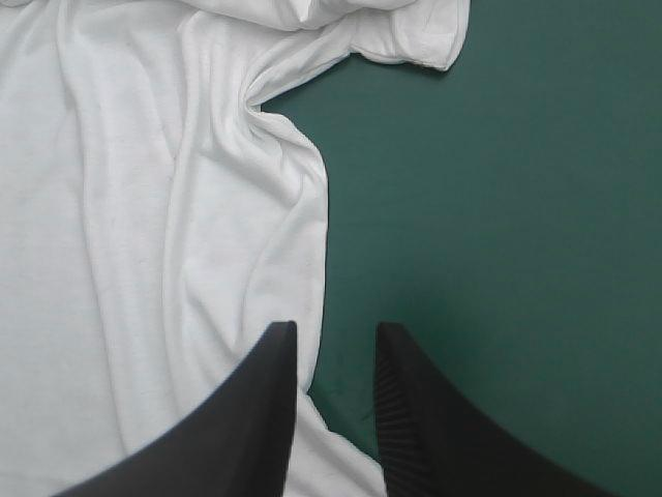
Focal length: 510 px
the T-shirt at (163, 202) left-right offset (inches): left by 4.5
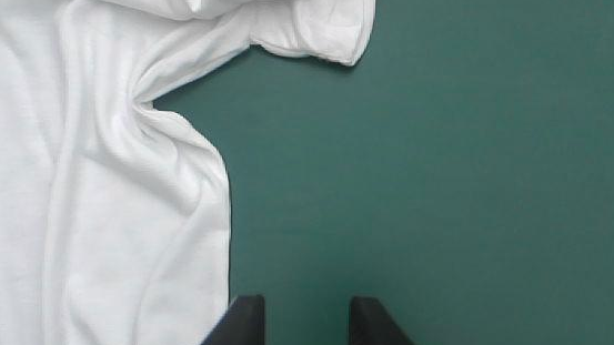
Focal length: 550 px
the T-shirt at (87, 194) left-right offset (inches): left by 5.1
